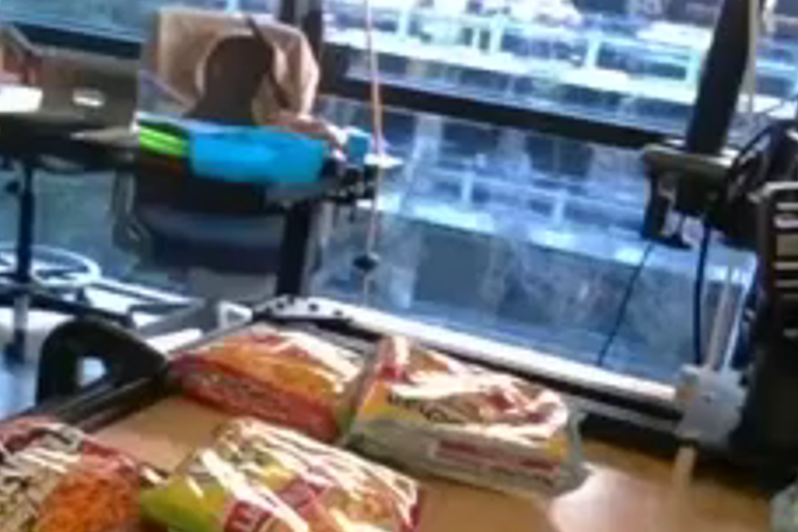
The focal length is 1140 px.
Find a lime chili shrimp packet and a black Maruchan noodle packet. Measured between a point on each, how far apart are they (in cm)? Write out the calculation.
Lime chili shrimp packet: at (467, 425), depth: about 65.3 cm
Black Maruchan noodle packet: at (8, 516), depth: about 45.5 cm
Offset in the image plane: about 21.2 cm
Depth offset = 65.3 - 45.5 = 19.8 cm
Total distance = sqrt(offset in the image plane^2 + depth offset^2) = sqrt(21.2^2 + 19.8^2) = 29.0 cm
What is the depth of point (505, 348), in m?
0.88
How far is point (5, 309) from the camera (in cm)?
354.8
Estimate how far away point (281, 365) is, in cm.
70.3
